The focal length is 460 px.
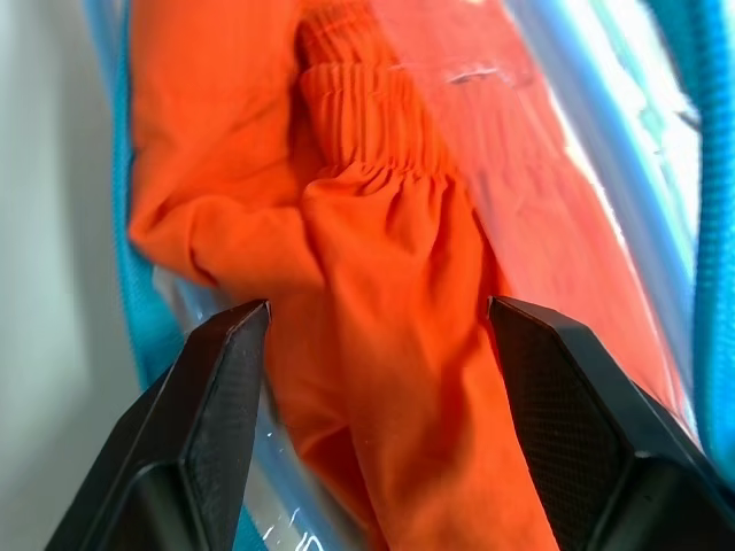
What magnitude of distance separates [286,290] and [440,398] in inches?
1.65

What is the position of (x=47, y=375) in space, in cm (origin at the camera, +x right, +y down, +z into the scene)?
(-7.2, 2.3, 10.4)

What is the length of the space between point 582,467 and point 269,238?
7.3 cm

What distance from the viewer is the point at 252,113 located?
0.114 metres

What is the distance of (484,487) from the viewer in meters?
0.096

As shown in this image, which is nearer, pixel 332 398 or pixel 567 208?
pixel 332 398

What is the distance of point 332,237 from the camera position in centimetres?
10.3

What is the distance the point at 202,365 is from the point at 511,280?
9.9 cm

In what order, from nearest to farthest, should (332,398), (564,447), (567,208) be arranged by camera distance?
(564,447), (332,398), (567,208)

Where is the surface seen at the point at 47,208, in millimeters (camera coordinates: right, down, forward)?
(-77, -17, 111)

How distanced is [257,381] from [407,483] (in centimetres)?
3.9

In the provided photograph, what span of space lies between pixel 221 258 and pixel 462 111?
0.094 meters

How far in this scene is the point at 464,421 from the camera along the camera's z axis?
0.326 feet

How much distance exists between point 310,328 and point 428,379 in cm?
2.9

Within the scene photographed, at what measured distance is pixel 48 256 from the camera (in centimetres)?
10.9

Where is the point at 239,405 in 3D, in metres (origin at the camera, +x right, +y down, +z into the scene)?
(-0.021, 0.023, 0.079)

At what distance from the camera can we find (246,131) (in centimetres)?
11.4

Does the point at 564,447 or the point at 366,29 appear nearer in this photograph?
the point at 564,447

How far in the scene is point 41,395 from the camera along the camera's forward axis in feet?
0.338

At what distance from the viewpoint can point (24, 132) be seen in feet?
0.379

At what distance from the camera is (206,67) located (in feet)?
0.330

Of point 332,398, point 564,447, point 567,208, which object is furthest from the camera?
point 567,208

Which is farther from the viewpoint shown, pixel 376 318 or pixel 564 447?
pixel 376 318
